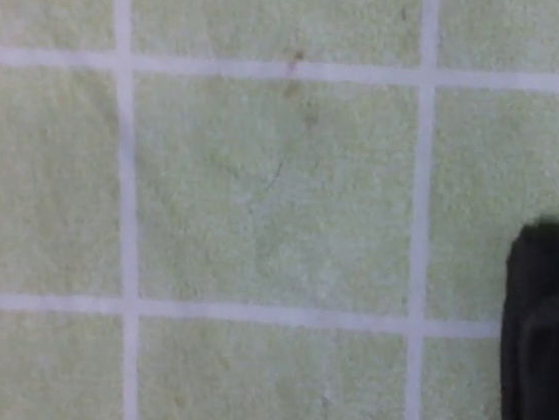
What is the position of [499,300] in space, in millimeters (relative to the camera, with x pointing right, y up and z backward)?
(35, -15, -144)

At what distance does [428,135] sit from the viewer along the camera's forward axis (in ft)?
0.460

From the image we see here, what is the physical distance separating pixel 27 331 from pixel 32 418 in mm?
16

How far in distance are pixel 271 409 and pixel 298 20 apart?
0.064m

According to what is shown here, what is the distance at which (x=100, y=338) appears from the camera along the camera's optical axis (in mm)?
157

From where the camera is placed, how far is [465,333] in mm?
147

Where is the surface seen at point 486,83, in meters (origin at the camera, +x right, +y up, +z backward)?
(0.032, 0.019, -0.137)

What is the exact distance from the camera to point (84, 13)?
0.144 m

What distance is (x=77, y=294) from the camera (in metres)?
0.155

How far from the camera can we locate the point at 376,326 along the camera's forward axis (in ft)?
0.488

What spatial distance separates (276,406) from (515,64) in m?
0.068

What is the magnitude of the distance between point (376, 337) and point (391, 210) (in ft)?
0.071

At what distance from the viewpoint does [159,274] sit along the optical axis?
152 millimetres

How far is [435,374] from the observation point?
0.489ft

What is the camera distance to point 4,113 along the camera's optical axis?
0.150m

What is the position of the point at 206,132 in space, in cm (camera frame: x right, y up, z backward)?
(-1.1, 1.2, -14.5)

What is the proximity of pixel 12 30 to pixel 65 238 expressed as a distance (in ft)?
0.110

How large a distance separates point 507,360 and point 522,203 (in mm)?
25
